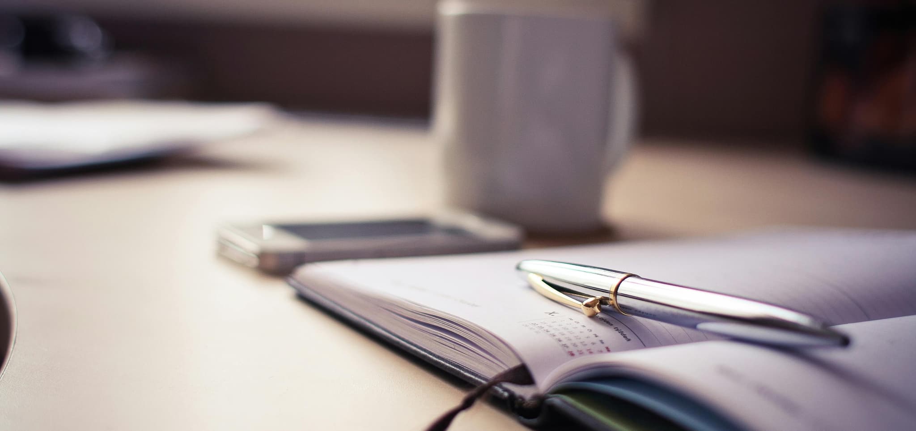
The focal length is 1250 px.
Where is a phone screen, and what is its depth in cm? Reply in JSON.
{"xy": [369, 230], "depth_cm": 53.5}
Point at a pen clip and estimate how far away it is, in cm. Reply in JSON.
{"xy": [562, 298], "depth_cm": 40.7}
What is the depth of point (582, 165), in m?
0.58
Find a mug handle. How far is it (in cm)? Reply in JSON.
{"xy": [622, 109], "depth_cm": 59.3}
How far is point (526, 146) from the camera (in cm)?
57.1
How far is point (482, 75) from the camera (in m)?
0.57
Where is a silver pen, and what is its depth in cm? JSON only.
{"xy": [675, 304], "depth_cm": 37.2}
